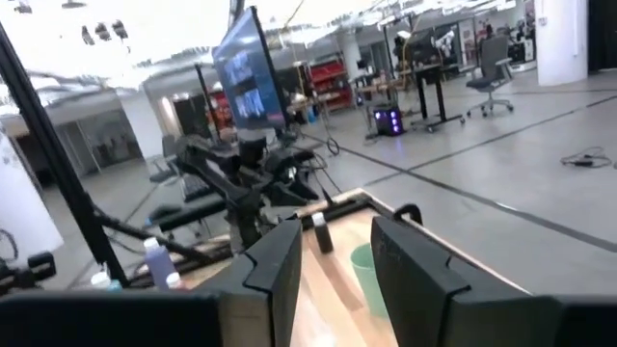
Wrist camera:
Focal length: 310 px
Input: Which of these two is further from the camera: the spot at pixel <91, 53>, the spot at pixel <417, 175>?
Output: The spot at pixel <91, 53>
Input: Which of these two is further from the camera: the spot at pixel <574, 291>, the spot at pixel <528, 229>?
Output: The spot at pixel <528, 229>
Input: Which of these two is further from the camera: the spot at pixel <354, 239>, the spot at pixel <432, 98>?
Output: The spot at pixel <432, 98>
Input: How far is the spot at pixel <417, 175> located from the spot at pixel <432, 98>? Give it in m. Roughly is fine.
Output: Roughly 2.7 m
